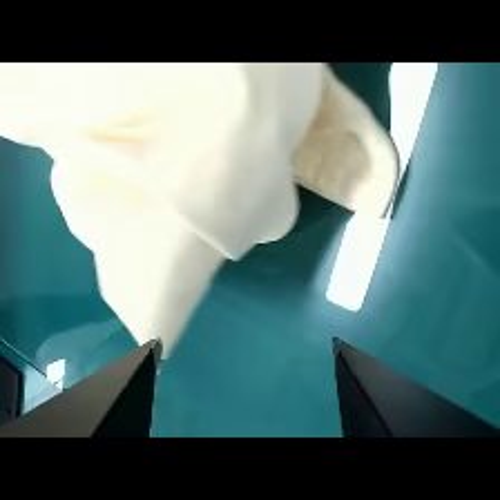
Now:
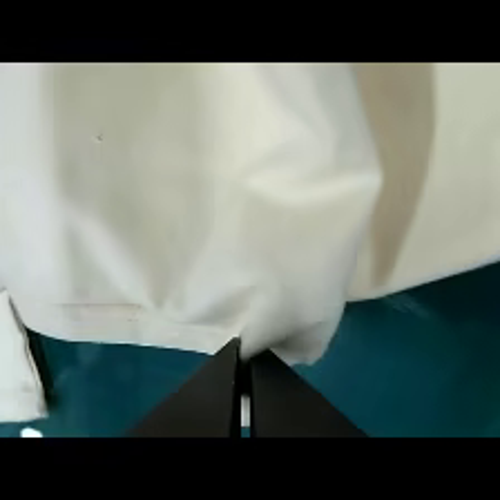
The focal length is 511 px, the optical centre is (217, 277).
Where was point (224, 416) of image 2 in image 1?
on the gripper
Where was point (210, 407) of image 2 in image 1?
on the gripper
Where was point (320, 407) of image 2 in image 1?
on the gripper
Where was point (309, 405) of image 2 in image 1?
on the gripper
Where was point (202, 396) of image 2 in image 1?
on the gripper
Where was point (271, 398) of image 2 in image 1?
on the gripper
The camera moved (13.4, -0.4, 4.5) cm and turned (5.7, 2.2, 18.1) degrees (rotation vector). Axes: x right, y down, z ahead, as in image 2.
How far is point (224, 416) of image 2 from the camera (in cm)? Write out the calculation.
In image 1: it moves with the camera, so can't triangulate
Estimated depth ≈ 10.6 cm
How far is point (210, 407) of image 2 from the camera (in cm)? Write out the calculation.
In image 1: it moves with the camera, so can't triangulate
Estimated depth ≈ 10.8 cm
